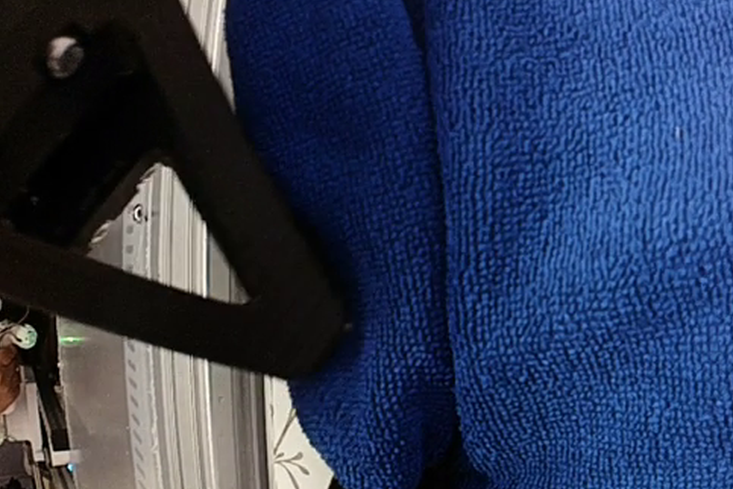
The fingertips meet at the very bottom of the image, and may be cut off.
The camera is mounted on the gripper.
Give the fingertip-relative position of the plain royal blue terry towel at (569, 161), gripper frame. Roughly is fine.
Answer:
0.03 m right / 0.07 m up / 0.00 m forward
